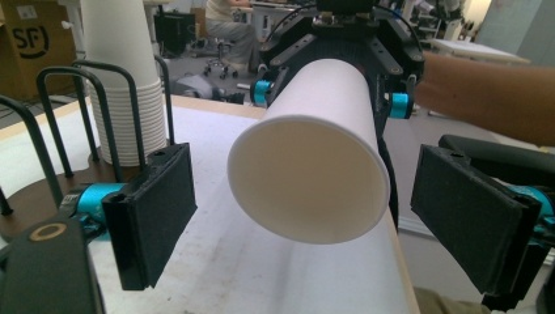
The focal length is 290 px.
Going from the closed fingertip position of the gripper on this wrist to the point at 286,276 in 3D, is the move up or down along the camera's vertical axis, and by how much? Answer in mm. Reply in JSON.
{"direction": "down", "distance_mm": 93}

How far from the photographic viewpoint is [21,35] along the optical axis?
1948mm

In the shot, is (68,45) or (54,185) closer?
(54,185)

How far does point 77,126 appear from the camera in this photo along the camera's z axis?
0.441 metres

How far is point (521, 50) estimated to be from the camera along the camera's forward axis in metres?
2.943

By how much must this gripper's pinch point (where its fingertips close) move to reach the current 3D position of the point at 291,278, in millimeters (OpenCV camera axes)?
(2, 94, 125)

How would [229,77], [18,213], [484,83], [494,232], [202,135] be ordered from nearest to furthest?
[494,232] < [18,213] < [484,83] < [202,135] < [229,77]

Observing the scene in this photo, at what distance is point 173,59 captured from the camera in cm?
339.3

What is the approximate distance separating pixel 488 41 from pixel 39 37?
14.312ft

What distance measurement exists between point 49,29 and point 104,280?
8.577ft

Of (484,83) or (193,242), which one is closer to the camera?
(193,242)

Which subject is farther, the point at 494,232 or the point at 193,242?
the point at 193,242

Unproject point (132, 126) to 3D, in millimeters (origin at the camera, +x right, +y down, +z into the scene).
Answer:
(-160, -34, 312)

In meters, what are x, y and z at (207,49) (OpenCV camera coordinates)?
(-0.880, -1.353, 3.546)

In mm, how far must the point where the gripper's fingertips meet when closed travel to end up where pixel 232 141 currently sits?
344

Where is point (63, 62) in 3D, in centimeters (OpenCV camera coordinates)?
(-167.2, -74.1, 219.8)

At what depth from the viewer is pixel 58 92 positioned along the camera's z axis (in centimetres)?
219.5

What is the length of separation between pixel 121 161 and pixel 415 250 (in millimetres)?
1090

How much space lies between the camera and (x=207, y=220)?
0.288 metres

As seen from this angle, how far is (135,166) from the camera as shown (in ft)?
1.099

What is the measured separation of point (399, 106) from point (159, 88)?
27.4cm

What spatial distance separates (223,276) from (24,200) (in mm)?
209

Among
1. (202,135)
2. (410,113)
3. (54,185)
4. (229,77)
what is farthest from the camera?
(229,77)

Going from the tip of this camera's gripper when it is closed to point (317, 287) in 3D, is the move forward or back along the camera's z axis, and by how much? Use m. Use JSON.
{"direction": "forward", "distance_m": 0.119}

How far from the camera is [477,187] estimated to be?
0.073 meters

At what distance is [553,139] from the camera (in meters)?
0.300
